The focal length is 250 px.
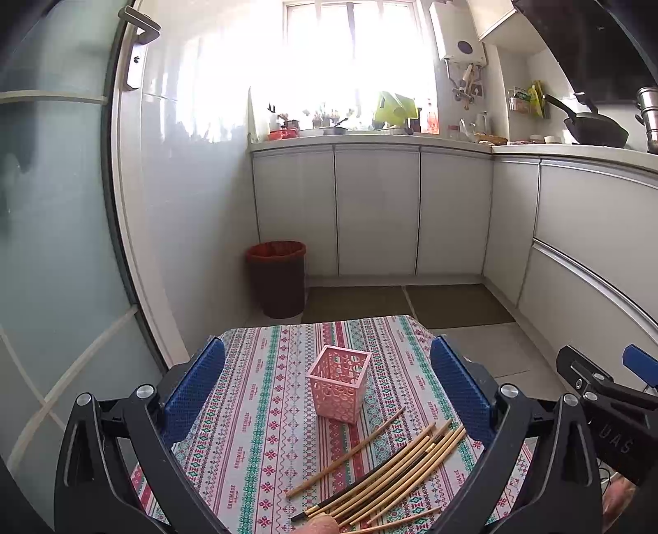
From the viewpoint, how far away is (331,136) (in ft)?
3.399

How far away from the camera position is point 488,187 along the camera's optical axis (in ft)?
3.448

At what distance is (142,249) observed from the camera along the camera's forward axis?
35.5 cm

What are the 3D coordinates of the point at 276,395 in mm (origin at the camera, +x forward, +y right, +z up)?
(409, -94, -228)

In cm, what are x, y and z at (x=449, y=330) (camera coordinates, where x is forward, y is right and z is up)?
(94.7, 50.0, -25.9)

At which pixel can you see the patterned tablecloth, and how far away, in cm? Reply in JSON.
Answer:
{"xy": [263, 431], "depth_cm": 33.2}

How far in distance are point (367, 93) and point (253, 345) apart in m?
1.742

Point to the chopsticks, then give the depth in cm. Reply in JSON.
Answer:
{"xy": [395, 464], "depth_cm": 26.8}

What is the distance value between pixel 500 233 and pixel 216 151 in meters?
1.287

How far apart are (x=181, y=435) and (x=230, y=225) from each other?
969 millimetres

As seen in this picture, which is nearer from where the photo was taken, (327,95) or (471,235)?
(471,235)

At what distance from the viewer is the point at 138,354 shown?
1.121 ft

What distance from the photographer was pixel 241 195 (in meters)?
1.028

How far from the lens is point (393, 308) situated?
1147 millimetres

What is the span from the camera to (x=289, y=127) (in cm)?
153.4

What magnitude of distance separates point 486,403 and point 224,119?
1.070 metres

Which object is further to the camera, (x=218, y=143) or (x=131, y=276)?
(x=218, y=143)

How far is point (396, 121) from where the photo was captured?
131.5cm

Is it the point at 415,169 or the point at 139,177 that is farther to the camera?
the point at 415,169

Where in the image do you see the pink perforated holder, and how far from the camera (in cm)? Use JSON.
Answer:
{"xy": [339, 388], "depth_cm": 31.7}
